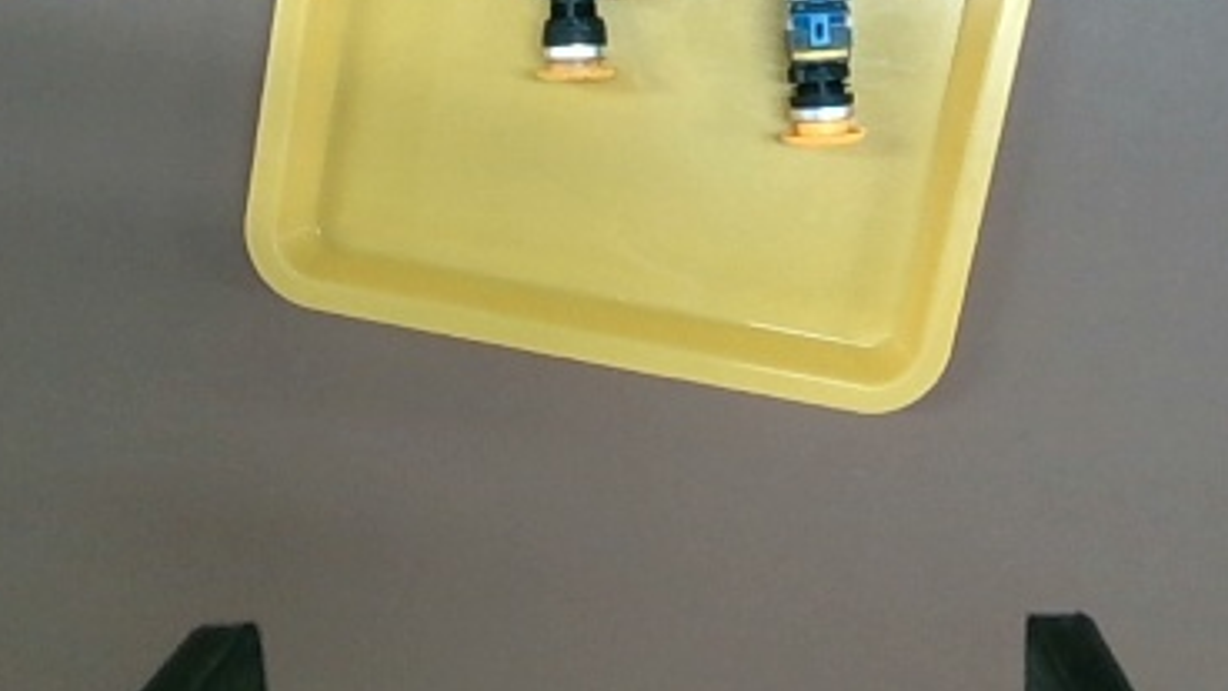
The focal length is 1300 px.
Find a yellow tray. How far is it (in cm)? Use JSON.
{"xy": [632, 221], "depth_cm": 62.4}
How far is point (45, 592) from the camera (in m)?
0.654
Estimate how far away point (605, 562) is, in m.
0.648
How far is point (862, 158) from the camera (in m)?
0.618
